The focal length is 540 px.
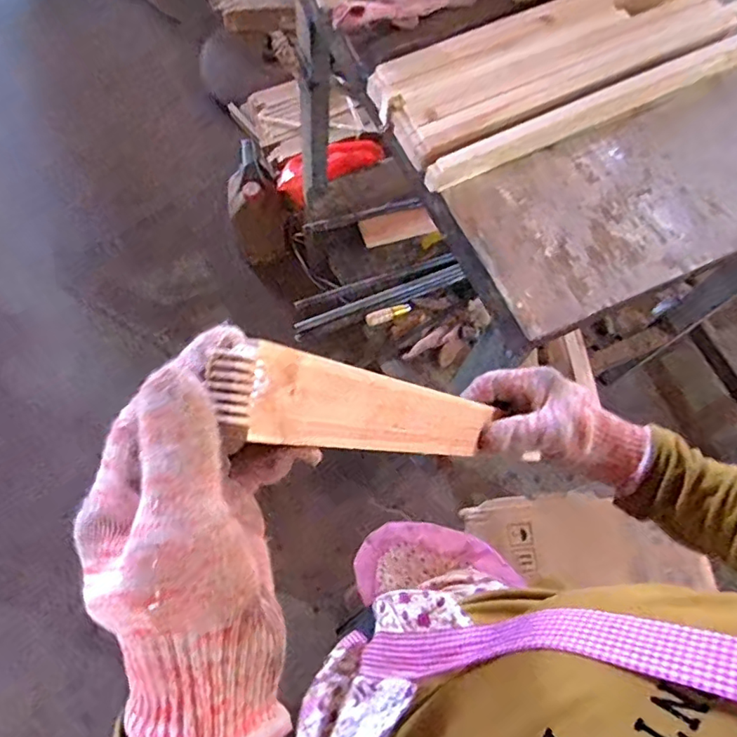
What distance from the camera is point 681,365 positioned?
4.901 feet

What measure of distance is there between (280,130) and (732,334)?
4.415 ft

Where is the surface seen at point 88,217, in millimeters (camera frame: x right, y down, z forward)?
(-834, -440, 1602)

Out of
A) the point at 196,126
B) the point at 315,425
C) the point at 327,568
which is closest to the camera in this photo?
the point at 315,425

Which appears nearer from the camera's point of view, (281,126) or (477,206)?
(477,206)

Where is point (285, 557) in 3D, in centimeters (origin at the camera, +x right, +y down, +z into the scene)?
(-21.6, 48.7, 134.5)

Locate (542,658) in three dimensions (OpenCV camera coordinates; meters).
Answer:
(0.067, 0.113, 0.206)

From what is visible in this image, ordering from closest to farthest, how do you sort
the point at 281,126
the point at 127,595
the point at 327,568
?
1. the point at 127,595
2. the point at 327,568
3. the point at 281,126

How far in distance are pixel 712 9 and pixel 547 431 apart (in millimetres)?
776

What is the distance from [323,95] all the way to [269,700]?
3.598 feet

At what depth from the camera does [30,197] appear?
5.165 ft

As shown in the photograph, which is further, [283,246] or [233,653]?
[283,246]

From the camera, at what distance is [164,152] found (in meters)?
1.969

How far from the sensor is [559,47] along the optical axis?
0.755 meters

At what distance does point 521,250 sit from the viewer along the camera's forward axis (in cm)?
66.5

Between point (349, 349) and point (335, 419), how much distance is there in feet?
3.013

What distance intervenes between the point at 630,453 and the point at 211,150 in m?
2.014

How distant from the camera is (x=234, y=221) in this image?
147.0 cm

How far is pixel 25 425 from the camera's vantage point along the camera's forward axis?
1.461 metres

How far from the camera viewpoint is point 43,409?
148.1cm

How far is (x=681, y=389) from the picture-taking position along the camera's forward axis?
1528 millimetres

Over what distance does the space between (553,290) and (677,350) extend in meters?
1.019

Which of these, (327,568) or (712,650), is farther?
(327,568)
